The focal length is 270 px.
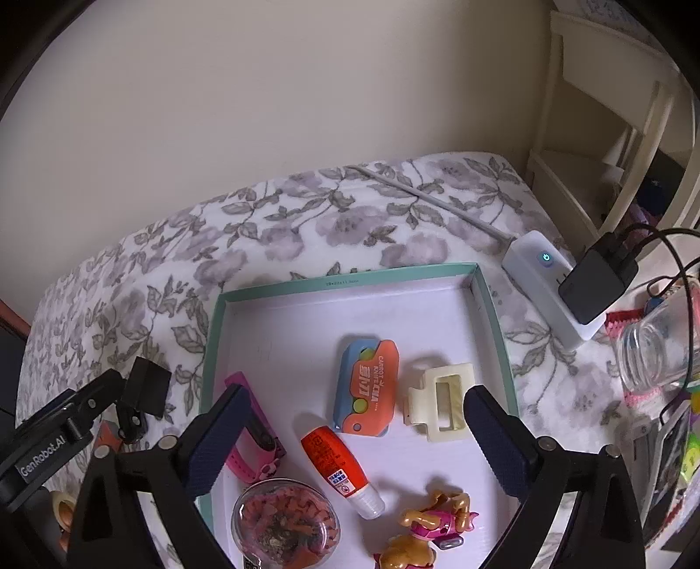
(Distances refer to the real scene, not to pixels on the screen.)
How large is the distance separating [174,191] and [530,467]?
50.8cm

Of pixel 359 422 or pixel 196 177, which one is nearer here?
pixel 359 422

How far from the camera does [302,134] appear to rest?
1.032 feet

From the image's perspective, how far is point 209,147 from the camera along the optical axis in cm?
30.1

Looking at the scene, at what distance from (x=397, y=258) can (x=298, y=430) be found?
176 mm

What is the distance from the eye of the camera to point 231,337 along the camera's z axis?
231 mm

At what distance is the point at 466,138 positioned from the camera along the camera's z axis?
33.0 cm

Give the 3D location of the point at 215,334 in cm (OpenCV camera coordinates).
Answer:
(-12.0, 2.2, 20.9)

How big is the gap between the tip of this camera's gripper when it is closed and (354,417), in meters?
0.05

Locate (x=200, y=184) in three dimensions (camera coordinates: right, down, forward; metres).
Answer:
(-0.244, -0.196, 0.344)

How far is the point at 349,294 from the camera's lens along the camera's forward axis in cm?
23.0

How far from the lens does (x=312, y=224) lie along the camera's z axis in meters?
0.29

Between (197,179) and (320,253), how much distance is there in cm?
26.7

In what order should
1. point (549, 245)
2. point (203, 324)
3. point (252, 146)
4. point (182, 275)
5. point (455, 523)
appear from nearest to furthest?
1. point (455, 523)
2. point (549, 245)
3. point (203, 324)
4. point (182, 275)
5. point (252, 146)

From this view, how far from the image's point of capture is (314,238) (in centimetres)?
27.7

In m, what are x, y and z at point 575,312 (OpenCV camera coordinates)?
(0.181, 0.003, 0.167)

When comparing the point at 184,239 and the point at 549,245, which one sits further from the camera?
the point at 184,239

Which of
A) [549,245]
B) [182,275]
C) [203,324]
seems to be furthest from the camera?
[182,275]

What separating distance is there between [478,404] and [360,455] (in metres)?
0.12

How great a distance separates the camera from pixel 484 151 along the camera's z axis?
34.7cm

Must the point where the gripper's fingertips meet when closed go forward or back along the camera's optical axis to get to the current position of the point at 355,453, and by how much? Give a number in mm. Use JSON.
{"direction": "forward", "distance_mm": 44}

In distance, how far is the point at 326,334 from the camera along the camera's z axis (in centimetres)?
22.1

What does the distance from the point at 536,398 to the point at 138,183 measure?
0.60m

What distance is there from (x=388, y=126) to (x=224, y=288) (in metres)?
0.30

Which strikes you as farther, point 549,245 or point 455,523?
point 549,245

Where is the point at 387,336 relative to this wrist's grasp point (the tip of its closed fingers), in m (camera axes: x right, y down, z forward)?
(0.025, -0.014, 0.084)

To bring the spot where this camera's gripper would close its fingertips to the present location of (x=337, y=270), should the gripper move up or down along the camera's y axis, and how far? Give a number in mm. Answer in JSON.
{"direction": "up", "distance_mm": 73}
